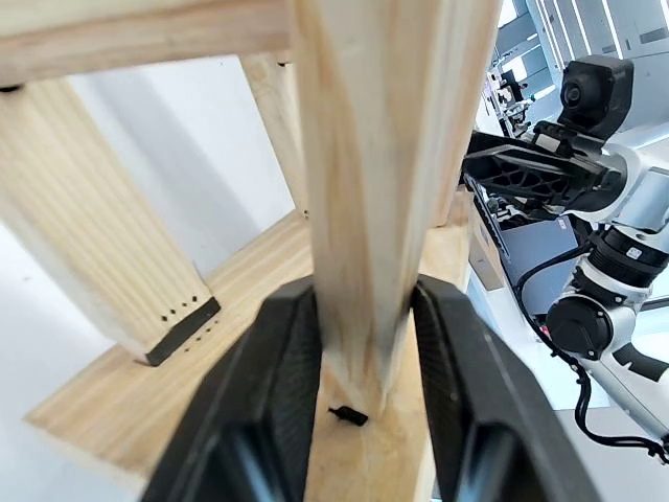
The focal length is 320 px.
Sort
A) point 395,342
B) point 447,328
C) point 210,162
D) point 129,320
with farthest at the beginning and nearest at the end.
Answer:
point 210,162
point 129,320
point 395,342
point 447,328

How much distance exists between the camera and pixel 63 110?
91mm

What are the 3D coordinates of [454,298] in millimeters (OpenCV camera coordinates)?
(23, 7, 73)

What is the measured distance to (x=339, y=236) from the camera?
0.216 feet

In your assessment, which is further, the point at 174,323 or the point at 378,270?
the point at 174,323

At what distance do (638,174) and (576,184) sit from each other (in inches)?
2.81

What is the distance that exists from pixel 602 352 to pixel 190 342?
0.38 m

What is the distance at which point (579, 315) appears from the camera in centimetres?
32.5

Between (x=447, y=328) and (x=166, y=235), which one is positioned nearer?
(x=447, y=328)

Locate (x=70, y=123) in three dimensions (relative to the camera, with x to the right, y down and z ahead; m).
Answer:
(-0.084, -0.042, 0.093)

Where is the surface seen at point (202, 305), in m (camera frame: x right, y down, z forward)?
(-0.067, 0.017, 0.139)

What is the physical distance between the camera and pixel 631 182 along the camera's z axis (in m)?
0.25

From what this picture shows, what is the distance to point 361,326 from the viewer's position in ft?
0.27

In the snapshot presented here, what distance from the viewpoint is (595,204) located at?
25.0 centimetres

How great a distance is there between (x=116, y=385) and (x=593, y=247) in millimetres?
386

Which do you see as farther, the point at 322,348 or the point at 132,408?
the point at 132,408

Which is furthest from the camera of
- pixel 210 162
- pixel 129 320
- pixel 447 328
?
pixel 210 162

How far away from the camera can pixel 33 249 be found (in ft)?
0.33

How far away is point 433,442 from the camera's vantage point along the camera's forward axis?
0.07 meters

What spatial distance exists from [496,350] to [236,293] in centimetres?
13.9

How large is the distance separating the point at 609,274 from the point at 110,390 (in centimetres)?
39.4

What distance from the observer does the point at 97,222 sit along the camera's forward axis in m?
0.10

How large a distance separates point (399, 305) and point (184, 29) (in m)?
0.07
